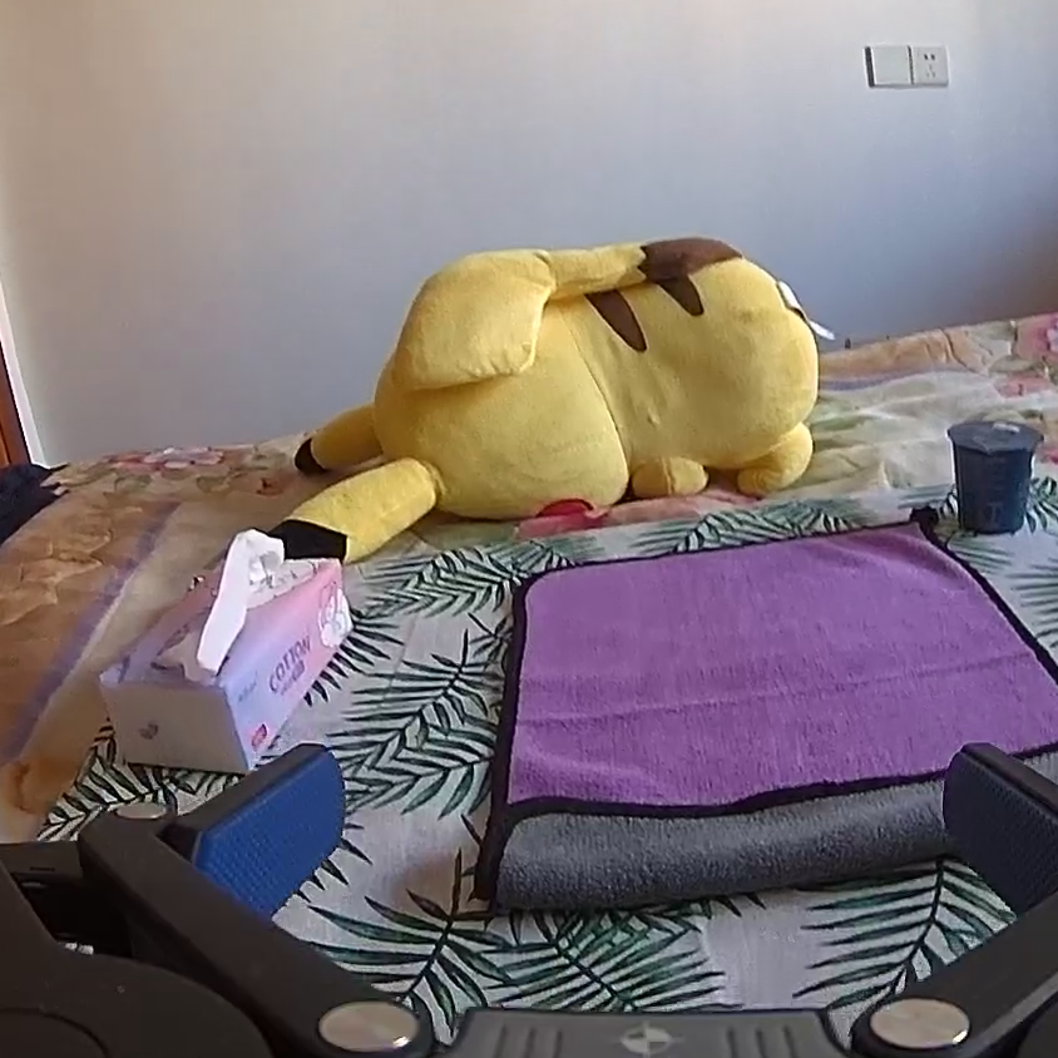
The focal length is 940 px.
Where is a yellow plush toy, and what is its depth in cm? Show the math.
Location: (540, 377)
Opposite edges: (516, 251), (555, 501)
Apparent size = √((555 − 516)² + (501 − 251)²) = 253 px
Actual size ≈ 21.5 cm
Distance = focal length × actual size / apparent size = 940 × 21.5 / 253 = 79.9 cm
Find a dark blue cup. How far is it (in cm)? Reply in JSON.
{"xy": [993, 451], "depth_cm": 59.9}
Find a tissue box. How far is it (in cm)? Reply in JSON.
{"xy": [219, 722], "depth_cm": 42.4}
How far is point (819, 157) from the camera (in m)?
1.678
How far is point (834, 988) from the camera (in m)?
0.289
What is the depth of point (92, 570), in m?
0.680
